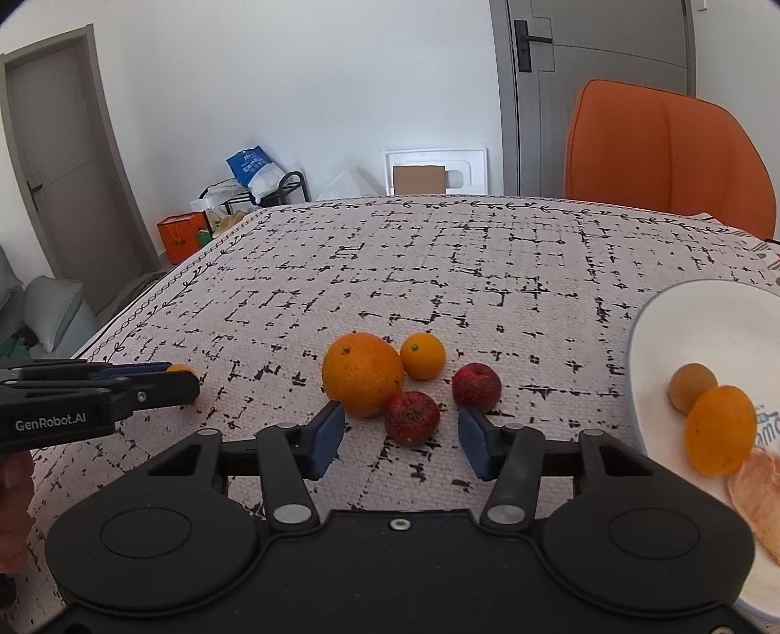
<question>How far should the jaws open to grab the dark red fruit at (412, 417)? Report lengths in meters.</question>
<answer>0.023</answer>
<question>Determine the distance from the white plate at (707, 322) to the dark red fruit at (412, 417). Report lengths in meters.</question>
<answer>0.180</answer>
